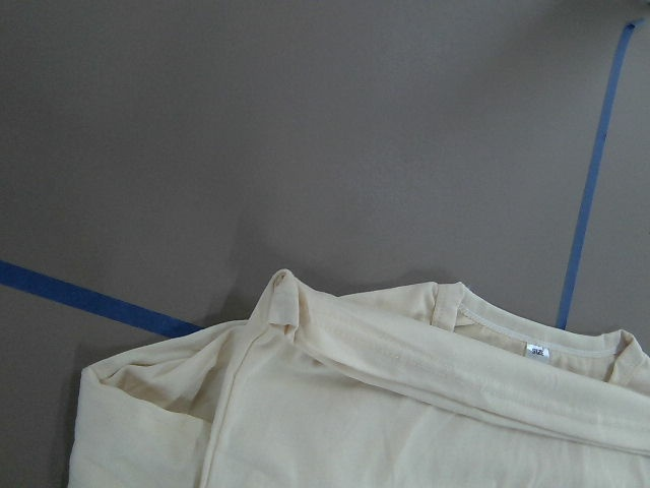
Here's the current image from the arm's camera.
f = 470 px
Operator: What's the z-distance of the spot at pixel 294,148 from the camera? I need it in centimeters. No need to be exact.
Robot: 27 cm
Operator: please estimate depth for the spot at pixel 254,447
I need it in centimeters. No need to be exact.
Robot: 25 cm
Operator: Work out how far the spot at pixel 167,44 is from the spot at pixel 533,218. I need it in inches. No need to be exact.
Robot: 10 in
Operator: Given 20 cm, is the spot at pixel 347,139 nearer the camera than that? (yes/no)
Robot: no
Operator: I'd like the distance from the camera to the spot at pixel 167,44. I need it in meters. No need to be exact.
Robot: 0.25 m
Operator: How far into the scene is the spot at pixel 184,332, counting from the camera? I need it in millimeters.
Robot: 243 mm
